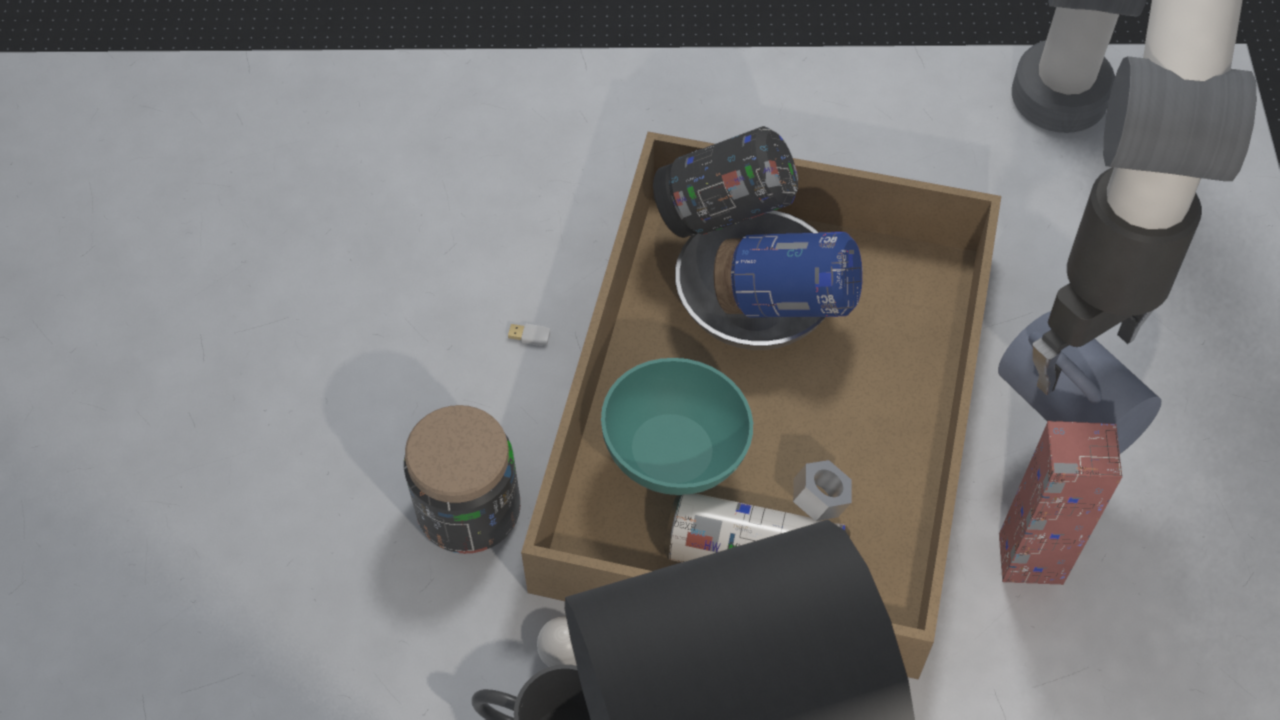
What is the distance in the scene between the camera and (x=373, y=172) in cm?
144.4

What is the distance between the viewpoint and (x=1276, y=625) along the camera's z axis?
121.7 cm

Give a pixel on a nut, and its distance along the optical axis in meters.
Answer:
(827,482), 1.228 meters

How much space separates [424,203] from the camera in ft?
4.677

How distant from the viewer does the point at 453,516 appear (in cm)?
118.8

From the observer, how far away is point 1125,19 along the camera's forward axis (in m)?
2.718

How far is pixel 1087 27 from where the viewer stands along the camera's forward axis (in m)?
1.368

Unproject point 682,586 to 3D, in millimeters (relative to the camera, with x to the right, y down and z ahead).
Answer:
(16, 83, 593)

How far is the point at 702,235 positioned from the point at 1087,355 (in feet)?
1.126

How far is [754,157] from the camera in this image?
126.5cm

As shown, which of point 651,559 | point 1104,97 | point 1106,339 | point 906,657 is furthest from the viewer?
point 1104,97

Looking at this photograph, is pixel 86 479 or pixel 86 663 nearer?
pixel 86 663

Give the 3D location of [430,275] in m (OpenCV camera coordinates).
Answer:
(-0.180, -0.072, 1.386)

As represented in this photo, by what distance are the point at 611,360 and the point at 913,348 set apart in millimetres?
251

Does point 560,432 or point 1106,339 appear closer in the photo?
point 560,432

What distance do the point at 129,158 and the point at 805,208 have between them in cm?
60.7

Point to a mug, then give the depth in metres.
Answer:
[1081, 386], 1.129 metres

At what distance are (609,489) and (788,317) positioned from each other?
0.217 metres

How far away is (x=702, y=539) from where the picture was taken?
1.201 metres
